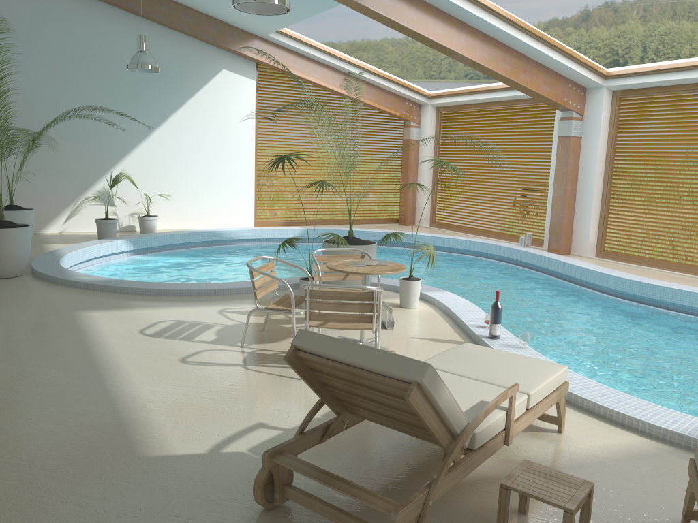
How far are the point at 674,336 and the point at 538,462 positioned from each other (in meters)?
4.55

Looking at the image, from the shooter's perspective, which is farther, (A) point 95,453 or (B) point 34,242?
(B) point 34,242

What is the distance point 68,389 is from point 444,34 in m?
7.50

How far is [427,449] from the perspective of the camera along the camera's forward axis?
3.47 m

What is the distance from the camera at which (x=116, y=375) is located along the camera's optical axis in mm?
4442

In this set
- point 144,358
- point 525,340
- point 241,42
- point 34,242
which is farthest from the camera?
point 241,42

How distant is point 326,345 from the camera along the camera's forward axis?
2.60 m

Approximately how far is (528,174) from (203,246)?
23.0ft

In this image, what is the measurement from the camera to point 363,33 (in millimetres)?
20067

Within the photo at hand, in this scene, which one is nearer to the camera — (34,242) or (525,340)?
(525,340)

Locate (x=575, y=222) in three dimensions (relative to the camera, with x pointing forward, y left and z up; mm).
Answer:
(11317, -4243, 734)

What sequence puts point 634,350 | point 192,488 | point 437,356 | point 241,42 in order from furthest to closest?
point 241,42
point 634,350
point 437,356
point 192,488

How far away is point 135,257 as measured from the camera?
36.1 ft

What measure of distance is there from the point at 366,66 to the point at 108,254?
705cm

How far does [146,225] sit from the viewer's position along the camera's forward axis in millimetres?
12043

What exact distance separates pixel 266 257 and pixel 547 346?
124 inches

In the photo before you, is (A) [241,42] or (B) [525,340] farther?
(A) [241,42]

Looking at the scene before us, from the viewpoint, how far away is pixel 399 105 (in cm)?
1487

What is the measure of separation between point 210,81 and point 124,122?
6.55 ft

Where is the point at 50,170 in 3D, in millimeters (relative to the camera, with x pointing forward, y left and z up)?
(11576, 5724, 1743)

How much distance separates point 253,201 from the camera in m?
13.7

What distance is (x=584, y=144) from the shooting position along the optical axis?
11.1 meters

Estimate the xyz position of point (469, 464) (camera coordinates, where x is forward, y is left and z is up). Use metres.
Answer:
(2.71, -0.54, -0.91)
